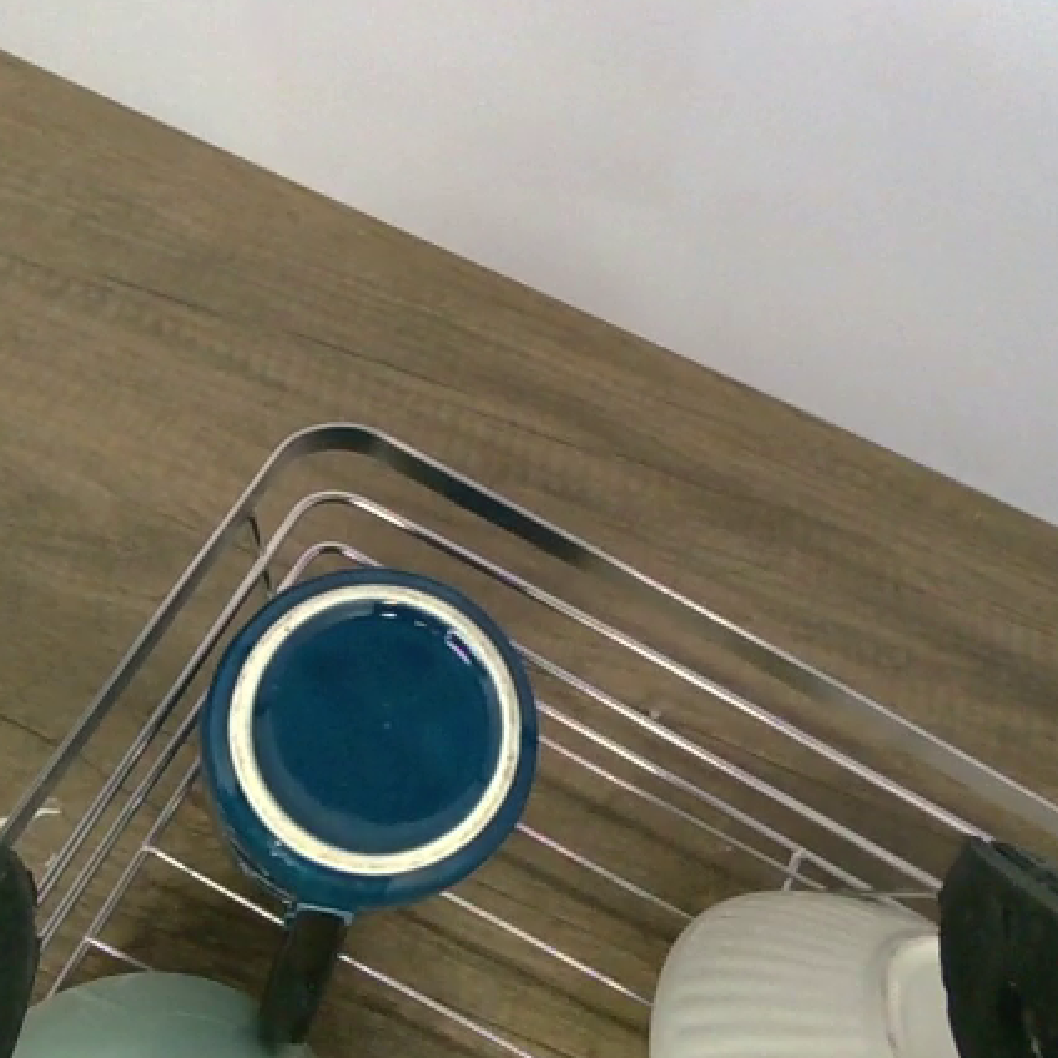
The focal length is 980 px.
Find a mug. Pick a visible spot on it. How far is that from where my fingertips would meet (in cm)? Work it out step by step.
Where the fingertips would meet: at (487, 898), depth ≈ 9.5 cm
Mug: at (368, 727), depth ≈ 23.6 cm
Ahead = object depth - fingertip depth = 23.6 - 9.5 = 14.1 cm
Right of the fingertips ≈ -2.7 cm
Down from the fingertips ≈ 0.9 cm
Distance = sqrt(ahead^2 + right^2 + down^2) = sqrt(14.1^2 + (-2.7)^2 + 0.9^2) = 14.4 cm
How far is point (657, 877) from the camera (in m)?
0.35
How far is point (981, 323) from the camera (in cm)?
37.9
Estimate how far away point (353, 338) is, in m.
0.41
